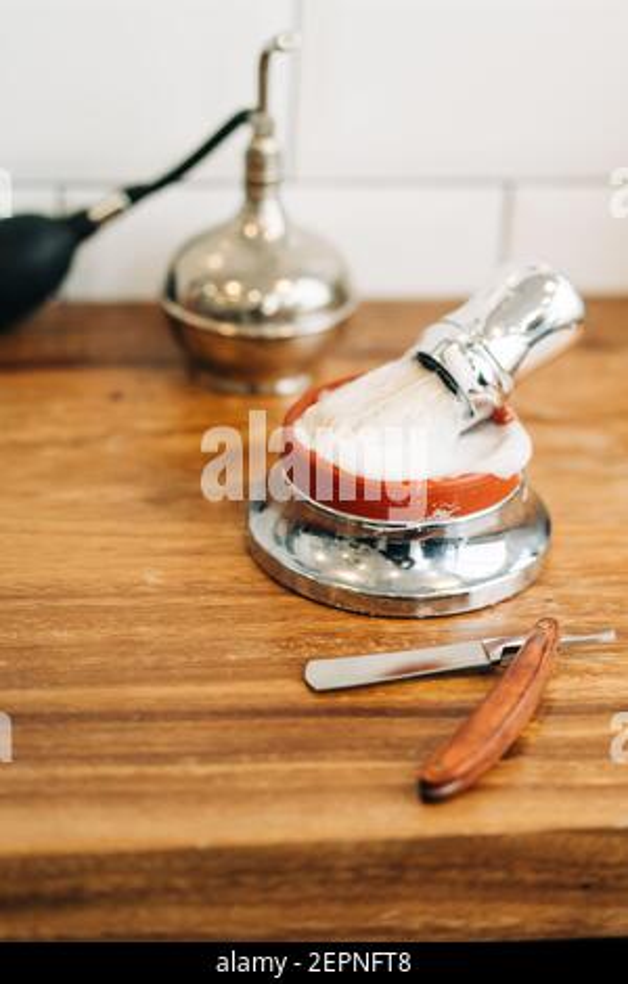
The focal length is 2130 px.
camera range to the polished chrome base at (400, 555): 69.2 centimeters
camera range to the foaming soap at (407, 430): 70.3 centimeters
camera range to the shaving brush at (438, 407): 71.1 centimeters
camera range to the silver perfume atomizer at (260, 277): 80.8 centimeters
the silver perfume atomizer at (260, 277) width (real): 6.7 centimeters
